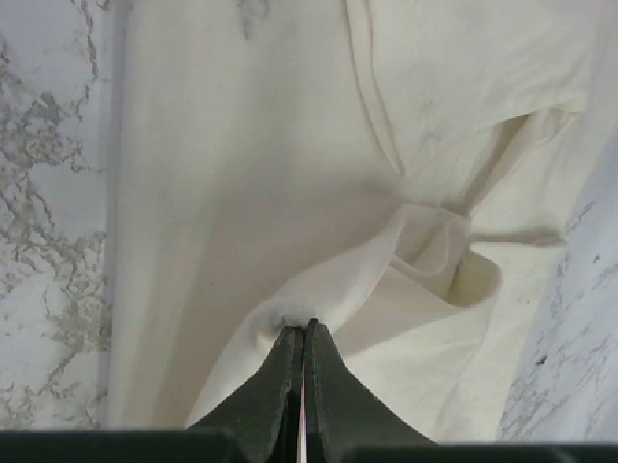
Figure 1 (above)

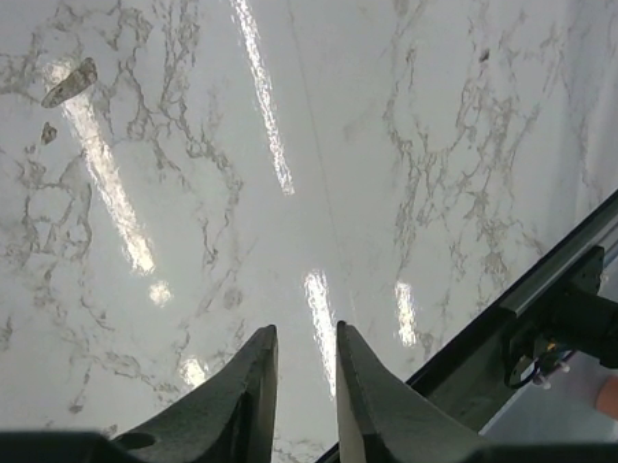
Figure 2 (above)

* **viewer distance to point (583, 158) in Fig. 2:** 53.9 centimeters
